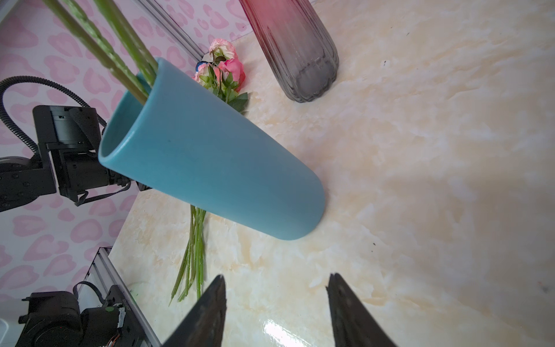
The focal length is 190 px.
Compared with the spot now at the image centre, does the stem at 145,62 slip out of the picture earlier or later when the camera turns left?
Later
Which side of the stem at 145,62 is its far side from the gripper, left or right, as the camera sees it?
Left
